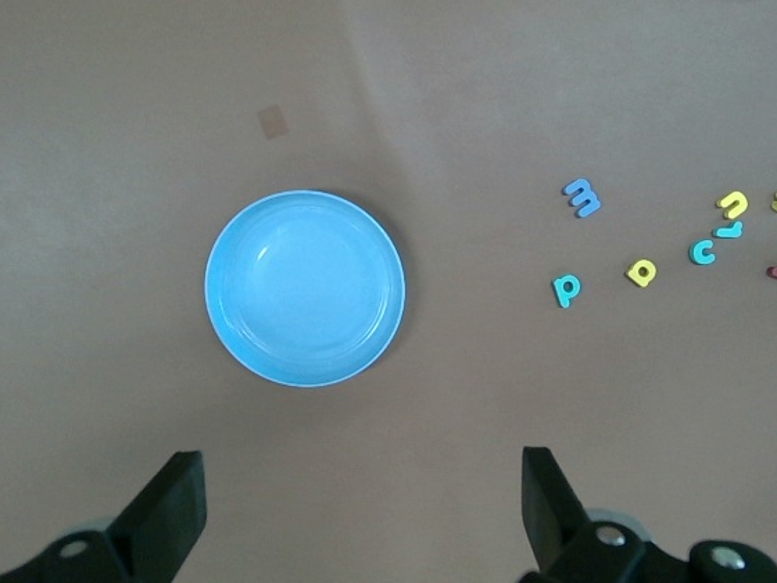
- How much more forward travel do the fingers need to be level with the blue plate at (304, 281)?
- ~38.6 centimetres
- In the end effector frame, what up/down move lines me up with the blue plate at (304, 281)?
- 0.3 centimetres up
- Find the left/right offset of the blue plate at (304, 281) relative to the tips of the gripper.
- 8.7 centimetres to the left
